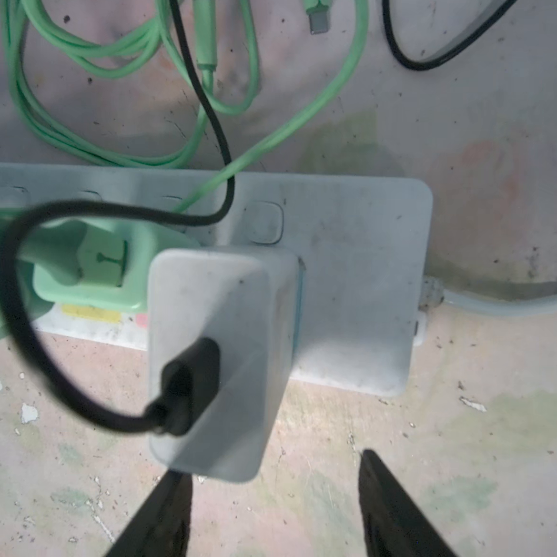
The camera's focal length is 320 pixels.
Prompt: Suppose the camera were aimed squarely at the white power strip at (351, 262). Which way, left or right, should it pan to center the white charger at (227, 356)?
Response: Left

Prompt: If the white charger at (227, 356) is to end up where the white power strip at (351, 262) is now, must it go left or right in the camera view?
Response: Right

